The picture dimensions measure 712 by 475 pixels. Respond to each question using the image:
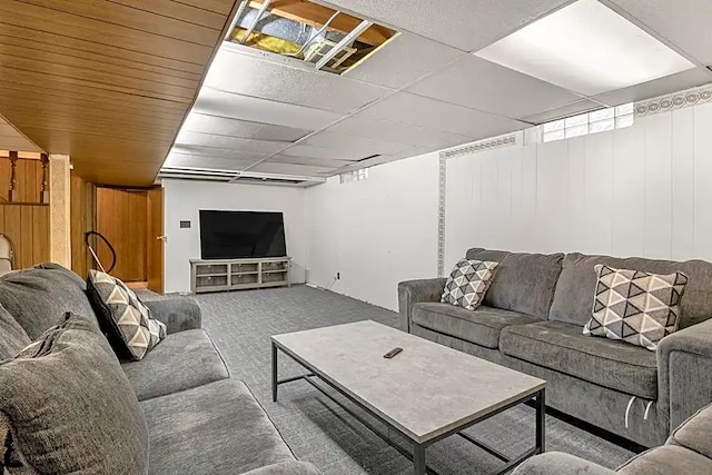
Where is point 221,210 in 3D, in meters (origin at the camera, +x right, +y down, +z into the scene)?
(-2.54, -0.51, 7.20)

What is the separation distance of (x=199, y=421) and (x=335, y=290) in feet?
17.8

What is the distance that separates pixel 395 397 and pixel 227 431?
2.29ft

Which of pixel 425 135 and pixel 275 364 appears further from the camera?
pixel 425 135

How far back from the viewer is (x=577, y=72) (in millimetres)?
2363

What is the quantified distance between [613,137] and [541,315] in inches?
59.9

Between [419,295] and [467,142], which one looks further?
[467,142]

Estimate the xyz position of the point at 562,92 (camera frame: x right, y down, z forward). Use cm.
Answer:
(147, -103, 270)

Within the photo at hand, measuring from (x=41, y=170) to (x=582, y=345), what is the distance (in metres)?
6.30

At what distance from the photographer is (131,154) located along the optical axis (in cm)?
370

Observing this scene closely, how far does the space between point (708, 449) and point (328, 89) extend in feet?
8.24

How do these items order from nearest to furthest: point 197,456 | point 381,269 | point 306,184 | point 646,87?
point 197,456 → point 646,87 → point 381,269 → point 306,184

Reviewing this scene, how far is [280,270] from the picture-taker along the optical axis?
7449 millimetres

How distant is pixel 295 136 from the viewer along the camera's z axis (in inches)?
152

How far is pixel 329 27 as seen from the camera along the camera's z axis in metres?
1.90

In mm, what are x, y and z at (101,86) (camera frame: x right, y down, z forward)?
(-1305, -777, 1947)

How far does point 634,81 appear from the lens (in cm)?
251

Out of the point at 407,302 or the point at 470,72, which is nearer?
the point at 470,72

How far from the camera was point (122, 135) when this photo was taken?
2928 millimetres

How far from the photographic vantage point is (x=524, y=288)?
310 cm

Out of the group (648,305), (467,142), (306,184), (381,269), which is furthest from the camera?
(306,184)

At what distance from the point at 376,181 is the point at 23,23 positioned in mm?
4620

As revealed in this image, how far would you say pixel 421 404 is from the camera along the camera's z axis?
1.56 meters
